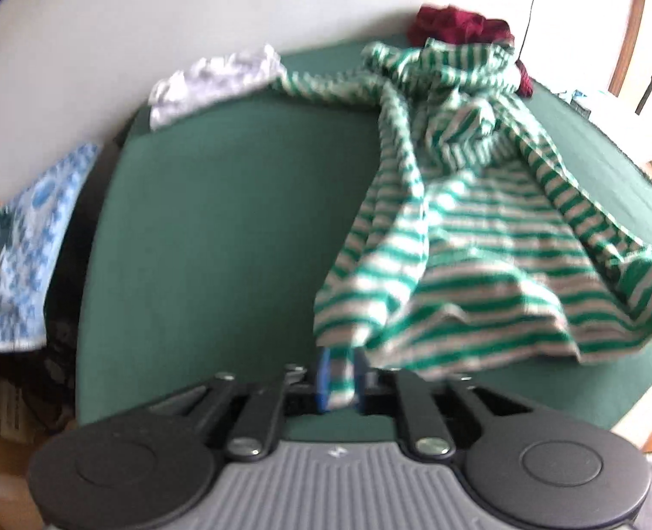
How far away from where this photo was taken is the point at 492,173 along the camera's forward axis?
0.291 m

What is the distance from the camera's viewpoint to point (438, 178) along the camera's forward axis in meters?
0.289

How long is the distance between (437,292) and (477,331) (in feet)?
0.129

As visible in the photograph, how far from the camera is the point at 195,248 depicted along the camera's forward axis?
0.927 ft

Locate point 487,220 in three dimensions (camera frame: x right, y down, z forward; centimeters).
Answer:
(14.0, -4.0, 25.3)

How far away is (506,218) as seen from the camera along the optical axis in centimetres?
25.2

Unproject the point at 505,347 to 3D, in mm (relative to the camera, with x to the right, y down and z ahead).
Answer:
(122, 56, 189)

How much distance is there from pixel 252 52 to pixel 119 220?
1.309 feet

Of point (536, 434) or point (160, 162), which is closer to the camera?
point (536, 434)

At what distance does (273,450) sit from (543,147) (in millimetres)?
399

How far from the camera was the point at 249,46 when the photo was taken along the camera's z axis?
1.867 ft

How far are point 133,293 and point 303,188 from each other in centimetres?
19.4

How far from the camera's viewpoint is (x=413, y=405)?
0.073 meters

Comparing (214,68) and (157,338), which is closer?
(157,338)

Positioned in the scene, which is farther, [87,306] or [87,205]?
[87,205]

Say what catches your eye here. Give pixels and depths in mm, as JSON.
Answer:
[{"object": "striped shirt", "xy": [480, 230], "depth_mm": 247}]

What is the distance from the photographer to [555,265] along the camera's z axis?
8.41 inches

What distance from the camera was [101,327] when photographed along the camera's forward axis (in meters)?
0.239
